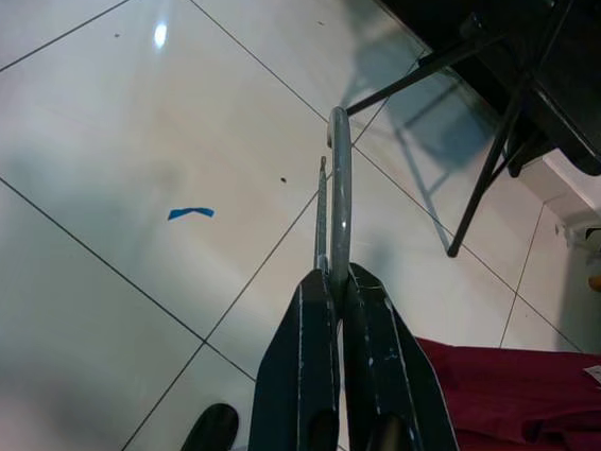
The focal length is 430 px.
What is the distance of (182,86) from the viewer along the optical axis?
2.889 ft

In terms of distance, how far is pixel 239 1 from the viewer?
1.008m

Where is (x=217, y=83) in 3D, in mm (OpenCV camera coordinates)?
(-176, -300, 917)

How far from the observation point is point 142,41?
0.873 m

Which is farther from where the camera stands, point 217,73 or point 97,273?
point 217,73

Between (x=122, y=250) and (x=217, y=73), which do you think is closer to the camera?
(x=122, y=250)

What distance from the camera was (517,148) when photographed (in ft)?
3.870

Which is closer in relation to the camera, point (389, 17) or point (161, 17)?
point (161, 17)

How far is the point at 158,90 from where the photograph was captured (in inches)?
33.74

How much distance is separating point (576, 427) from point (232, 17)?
975mm

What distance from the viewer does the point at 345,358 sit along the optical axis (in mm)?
82

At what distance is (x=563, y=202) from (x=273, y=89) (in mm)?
863

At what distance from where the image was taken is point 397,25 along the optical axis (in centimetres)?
123.3

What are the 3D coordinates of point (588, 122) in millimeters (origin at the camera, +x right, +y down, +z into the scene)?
(501, -179, 742)

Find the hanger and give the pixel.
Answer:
[340,198]

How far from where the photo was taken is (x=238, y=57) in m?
0.959

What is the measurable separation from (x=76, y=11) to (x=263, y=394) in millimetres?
977

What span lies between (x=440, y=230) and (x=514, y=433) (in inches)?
24.73
